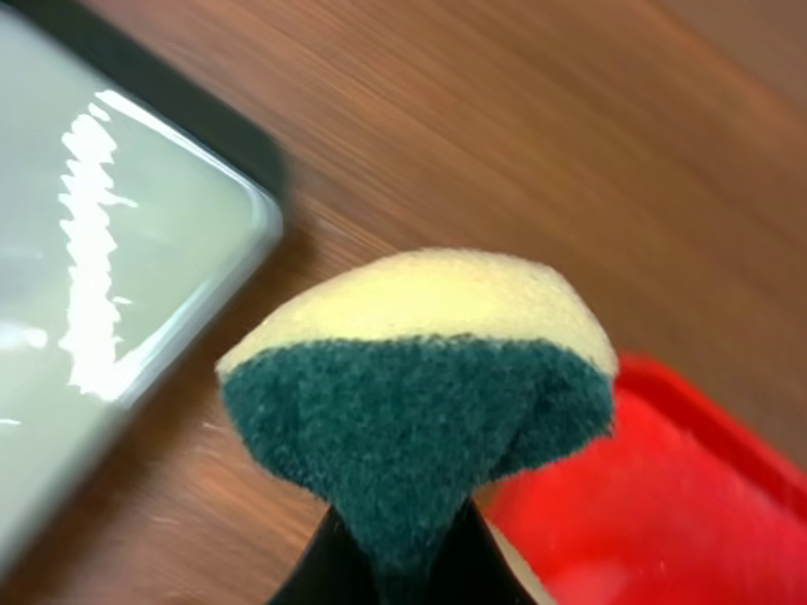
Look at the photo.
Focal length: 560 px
Moving straight along its axis, the tool tip reaches the level of the red tray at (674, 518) after 0.12 m.
On the wrist cam picture, the sponge is away from where the fingers aim, vertically, by 0.04 m up.
For a straight-on approach to the red tray, shift the end effector 0.13 m to the right and 0.14 m down.
Looking through the camera, the sponge is about 0.06 m away.
